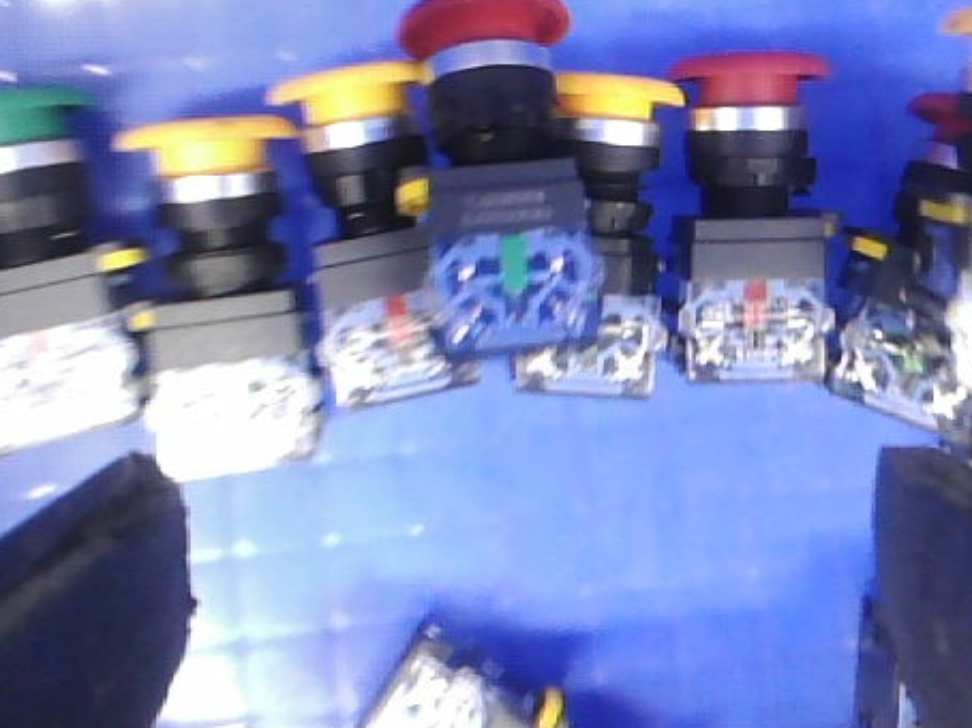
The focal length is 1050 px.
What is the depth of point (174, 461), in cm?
23.9
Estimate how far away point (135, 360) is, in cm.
23.7
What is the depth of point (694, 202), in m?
0.27
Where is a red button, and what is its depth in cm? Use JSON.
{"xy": [484, 24], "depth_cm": 22.2}
